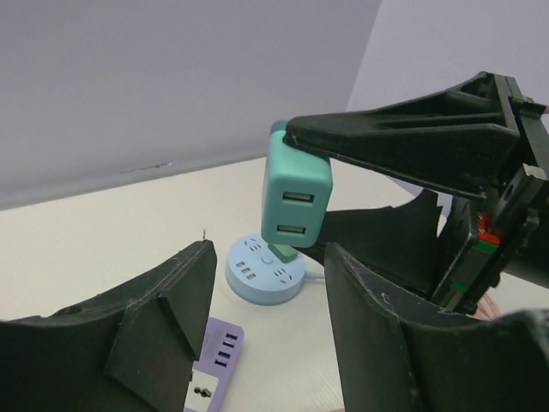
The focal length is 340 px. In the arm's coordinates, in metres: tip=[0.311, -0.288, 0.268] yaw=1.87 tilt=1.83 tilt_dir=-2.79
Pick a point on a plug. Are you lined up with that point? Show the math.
Plug: pixel (296, 202)
Where the gripper would land if it went straight down: (268, 245)
Offset right in the image ≈ 0.007 m
Offset up in the image ≈ 0.000 m
Image right, in the arm's axes = (cos(yaw), sin(yaw)) = (cos(1.87), sin(1.87)) = (-0.295, 0.956)
Image up, in the arm's axes = (-sin(yaw), cos(yaw)) = (-0.956, -0.295)
Move = offset right * image right + offset up * image up = 0.007 * (-0.295, 0.956) + 0.000 * (-0.956, -0.295) = (-0.002, 0.007) m
Goal = tip + move = (0.311, -0.288) + (-0.002, 0.007) = (0.309, -0.281) m
Length of the move = sqrt((-0.002)^2 + 0.007^2) = 0.007 m
Lined up (within 0.02 m)? 0.007 < 0.02, so yes
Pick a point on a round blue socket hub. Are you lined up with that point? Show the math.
Round blue socket hub: pixel (266, 270)
Where the gripper would land if it went straight down: (268, 245)
Offset right in the image ≈ 0.031 m
Offset up in the image ≈ 0.198 m (as if seen from straight overhead; perspective puts the point's pixel below the landing spot)
Image right, in the arm's axes = (cos(yaw), sin(yaw)) = (cos(1.87), sin(1.87)) = (-0.295, 0.956)
Image up, in the arm's axes = (-sin(yaw), cos(yaw)) = (-0.956, -0.295)
Move = offset right * image right + offset up * image up = 0.031 * (-0.295, 0.956) + 0.198 * (-0.956, -0.295) = (-0.198, -0.029) m
Goal = tip + move = (0.311, -0.288) + (-0.198, -0.029) = (0.113, -0.317) m
Length of the move = sqrt((-0.198)^2 + (-0.029)^2) = 0.200 m
Lined up (within 0.02 m)? 0.200 >= 0.02, so no
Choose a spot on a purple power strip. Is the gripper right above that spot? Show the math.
Purple power strip: pixel (210, 369)
Where the gripper would land if it went straight down: (268, 245)
Offset right in the image ≈ -0.018 m
Offset up in the image ≈ 0.060 m (as if seen from straight overhead; perspective puts the point's pixel below the landing spot)
Image right, in the arm's axes = (cos(yaw), sin(yaw)) = (cos(1.87), sin(1.87)) = (-0.295, 0.956)
Image up, in the arm's axes = (-sin(yaw), cos(yaw)) = (-0.956, -0.295)
Move = offset right * image right + offset up * image up = -0.018 * (-0.295, 0.956) + 0.060 * (-0.956, -0.295) = (-0.052, -0.035) m
Goal = tip + move = (0.311, -0.288) + (-0.052, -0.035) = (0.259, -0.323) m
Length of the move = sqrt((-0.052)^2 + (-0.035)^2) = 0.063 m
Lined up (within 0.02 m)? 0.063 >= 0.02, so no
